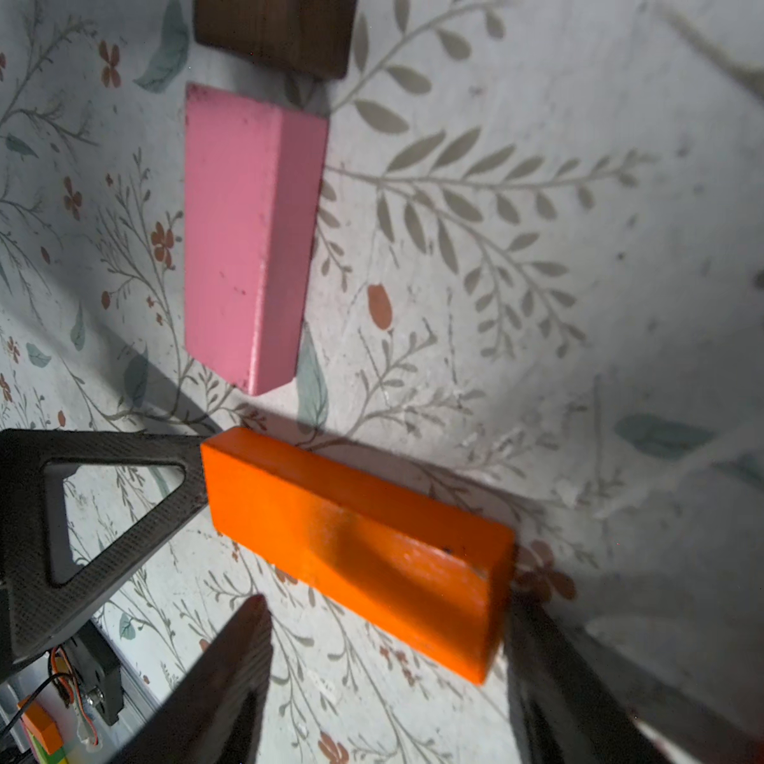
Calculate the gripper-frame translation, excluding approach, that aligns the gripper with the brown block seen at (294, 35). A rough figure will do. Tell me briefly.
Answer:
Roughly 0.02 m to the left and 0.10 m up.
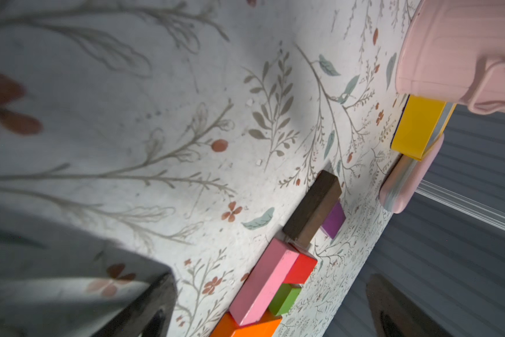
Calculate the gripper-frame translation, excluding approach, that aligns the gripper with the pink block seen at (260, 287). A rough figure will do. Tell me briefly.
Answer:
Roughly 0.01 m to the left and 0.05 m down.
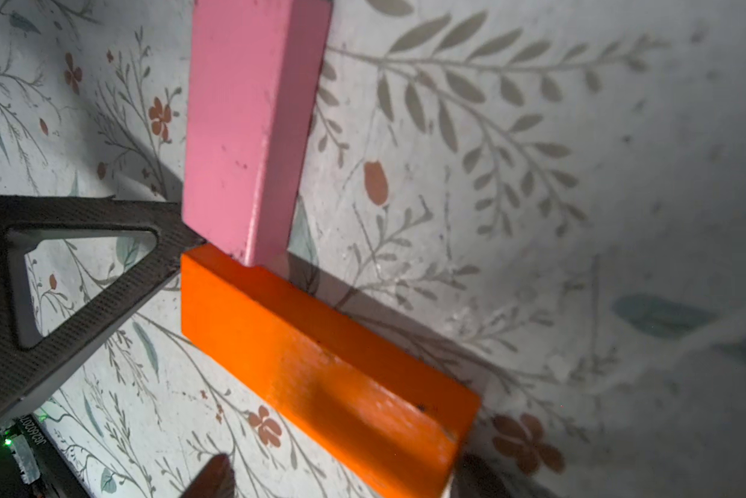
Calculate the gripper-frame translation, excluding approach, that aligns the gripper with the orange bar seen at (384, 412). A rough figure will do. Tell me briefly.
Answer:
Roughly 0.01 m to the right and 0.02 m up.
